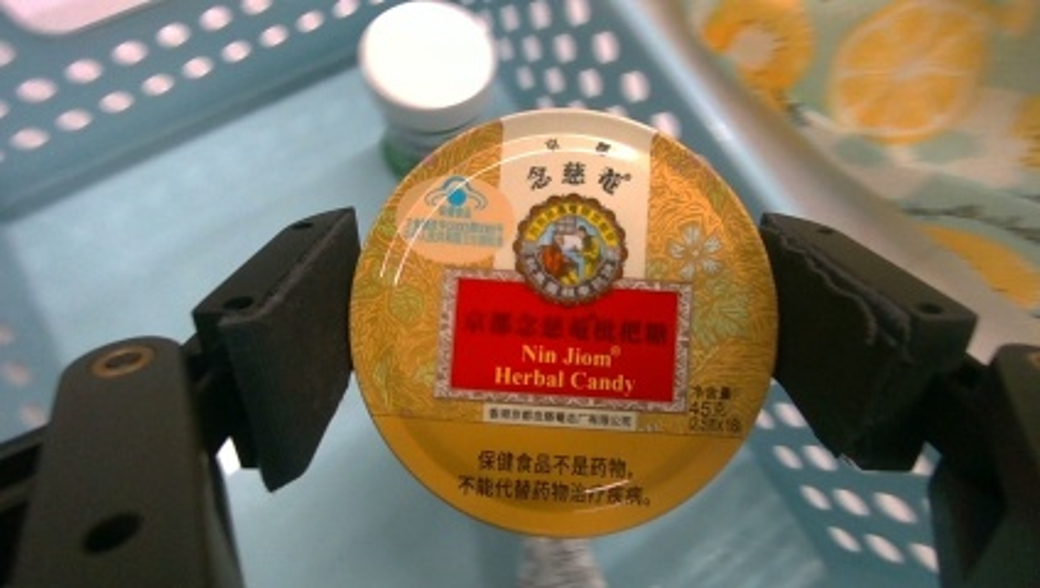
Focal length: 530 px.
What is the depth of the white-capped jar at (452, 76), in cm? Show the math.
Real span: about 3.9 cm
Edge pixels: (374, 98), (497, 64)
Span in pixels = sqrt((497 - 374)^2 + (98 - 64)^2) = 128 px
Distance = focal length * real span / span in pixels = 530 * 3.9 / 128 = 16.1 cm
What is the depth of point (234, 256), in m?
0.196
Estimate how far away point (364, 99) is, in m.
0.218
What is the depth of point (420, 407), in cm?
7.9
